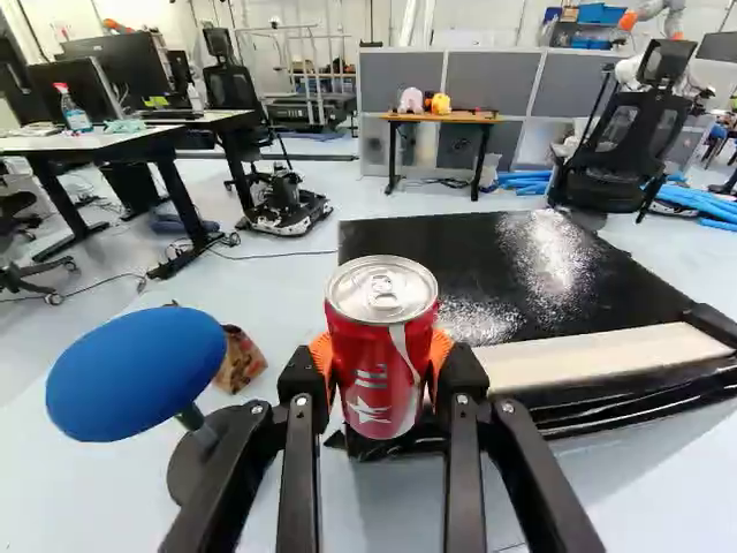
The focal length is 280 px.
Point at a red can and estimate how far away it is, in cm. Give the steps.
Position in the image: (380, 296)
Endpoints: (333, 347), (428, 347)
Apparent size = 428 − 333 = 95 px
Real size ≈ 4.9 cm
Depth = focal length × real size ÷ apparent size = 280 × 4.9 ÷ 95 = 14.4 cm
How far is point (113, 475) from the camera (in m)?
0.854
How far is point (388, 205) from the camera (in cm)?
260.1
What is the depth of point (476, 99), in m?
2.612
